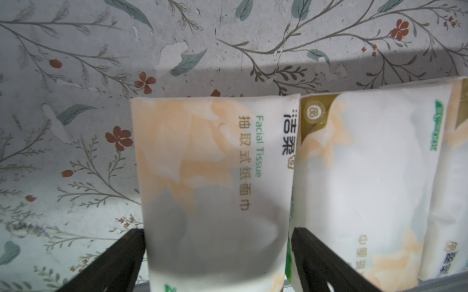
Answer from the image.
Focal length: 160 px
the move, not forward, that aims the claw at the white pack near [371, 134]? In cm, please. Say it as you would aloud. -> Eight centimetres to the right / five centimetres up.
